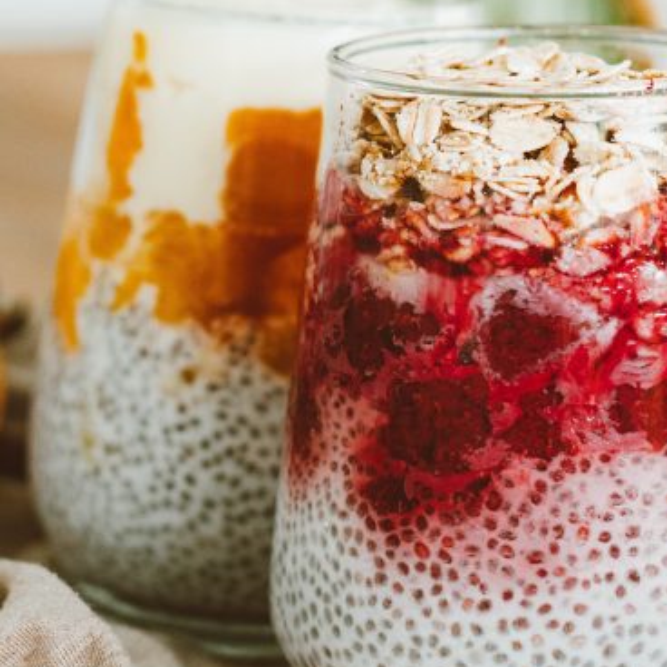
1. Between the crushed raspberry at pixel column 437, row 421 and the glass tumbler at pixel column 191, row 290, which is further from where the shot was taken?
The glass tumbler
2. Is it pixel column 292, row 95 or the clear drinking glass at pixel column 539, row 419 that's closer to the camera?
The clear drinking glass at pixel column 539, row 419
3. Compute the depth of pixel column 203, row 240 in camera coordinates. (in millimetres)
368 mm
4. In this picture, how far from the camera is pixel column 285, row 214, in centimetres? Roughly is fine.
37 cm
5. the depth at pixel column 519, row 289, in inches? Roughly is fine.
12 in
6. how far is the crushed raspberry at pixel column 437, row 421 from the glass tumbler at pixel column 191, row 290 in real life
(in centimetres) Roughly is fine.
7 cm
